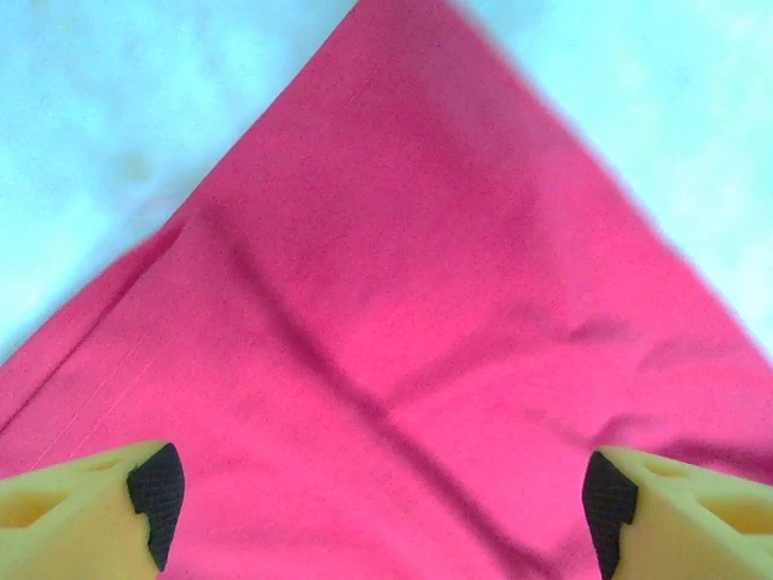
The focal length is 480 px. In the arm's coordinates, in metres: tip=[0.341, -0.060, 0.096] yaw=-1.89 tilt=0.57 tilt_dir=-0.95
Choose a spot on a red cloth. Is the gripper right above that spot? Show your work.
Red cloth: pixel (384, 335)
Going straight down, the gripper lands at: (299, 385)
Gap right in the image: about 0.033 m
Gap up in the image: about 0.017 m
Image right, in the arm's axes = (cos(yaw), sin(yaw)) = (cos(-1.89), sin(-1.89)) = (-0.314, -0.949)
Image up, in the arm's axes = (-sin(yaw), cos(yaw)) = (0.949, -0.314)
Move = gap right * image right + gap up * image up = 0.033 * (-0.314, -0.949) + 0.017 * (0.949, -0.314) = (0.006, -0.037) m
Target = tip + move = (0.341, -0.060) + (0.006, -0.037) = (0.347, -0.097) m
Length of the move = sqrt(0.006^2 + (-0.037)^2) = 0.037 m
Lined up (within 0.02 m)? 0.037 >= 0.02, so no
